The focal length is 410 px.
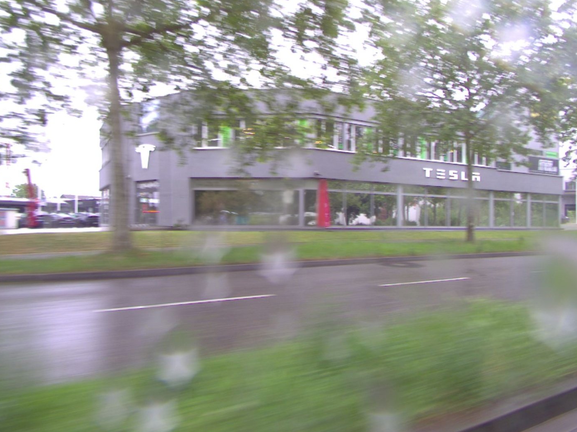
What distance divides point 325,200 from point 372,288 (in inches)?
623

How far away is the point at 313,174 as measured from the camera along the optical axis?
2531 cm

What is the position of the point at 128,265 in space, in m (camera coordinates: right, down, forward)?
(-3.76, 1.13, 9.27)

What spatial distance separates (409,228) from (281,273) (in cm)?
1893

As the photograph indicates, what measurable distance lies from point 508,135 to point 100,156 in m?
30.5

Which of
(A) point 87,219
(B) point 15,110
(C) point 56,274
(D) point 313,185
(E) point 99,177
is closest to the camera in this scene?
(C) point 56,274

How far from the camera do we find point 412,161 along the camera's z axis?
2960 cm

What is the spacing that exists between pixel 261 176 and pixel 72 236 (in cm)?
1220

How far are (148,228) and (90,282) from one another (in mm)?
13673

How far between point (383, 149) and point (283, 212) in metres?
7.61

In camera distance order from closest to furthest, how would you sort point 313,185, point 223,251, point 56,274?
1. point 56,274
2. point 223,251
3. point 313,185

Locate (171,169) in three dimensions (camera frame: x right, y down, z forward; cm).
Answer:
(-750, -284, 2533)

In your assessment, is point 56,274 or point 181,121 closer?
point 56,274

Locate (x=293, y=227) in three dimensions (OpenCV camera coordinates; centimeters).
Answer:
(25, 67, 2516)

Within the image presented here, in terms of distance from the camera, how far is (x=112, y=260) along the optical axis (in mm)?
9563

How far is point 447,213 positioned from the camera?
31.9 meters

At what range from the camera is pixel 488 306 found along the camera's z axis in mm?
4958

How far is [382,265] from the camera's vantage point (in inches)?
479

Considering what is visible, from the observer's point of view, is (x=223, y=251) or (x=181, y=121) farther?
(x=181, y=121)

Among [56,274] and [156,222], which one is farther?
[156,222]

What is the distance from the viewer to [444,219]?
105 feet

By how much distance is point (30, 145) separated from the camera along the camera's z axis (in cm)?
1288

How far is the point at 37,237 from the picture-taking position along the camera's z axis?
581 inches
